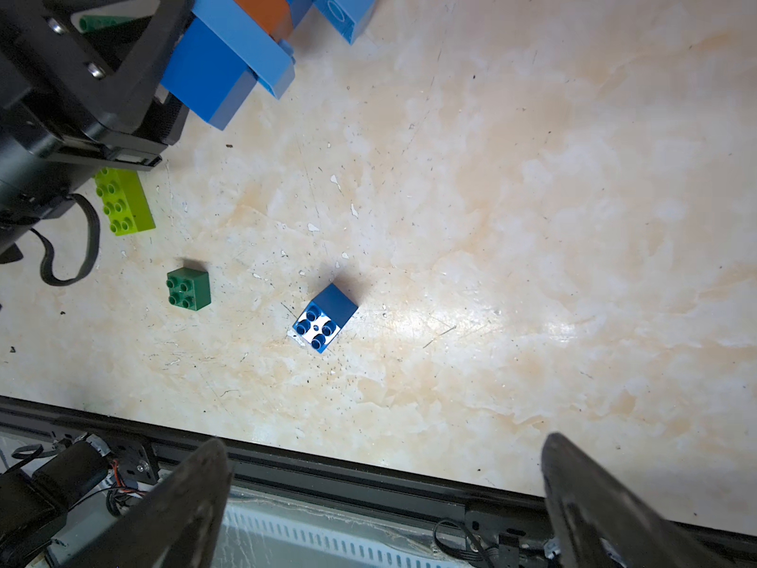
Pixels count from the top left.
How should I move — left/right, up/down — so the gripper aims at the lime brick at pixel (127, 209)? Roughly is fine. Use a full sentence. To face the lime brick at pixel (127, 209) head-on, the hand should translate 24 centimeters left and 0 centimeters up.
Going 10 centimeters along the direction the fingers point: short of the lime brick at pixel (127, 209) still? Yep
